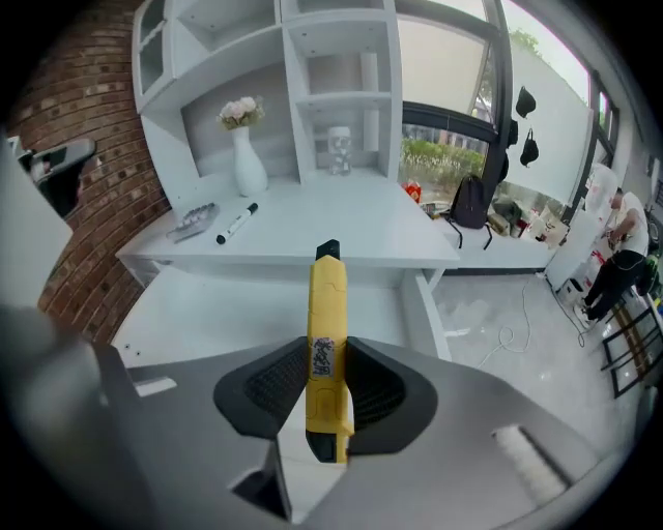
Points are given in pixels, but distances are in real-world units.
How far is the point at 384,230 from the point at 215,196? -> ~66.3 cm
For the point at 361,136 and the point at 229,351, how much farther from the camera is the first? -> ~36.6 cm
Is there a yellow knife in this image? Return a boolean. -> true
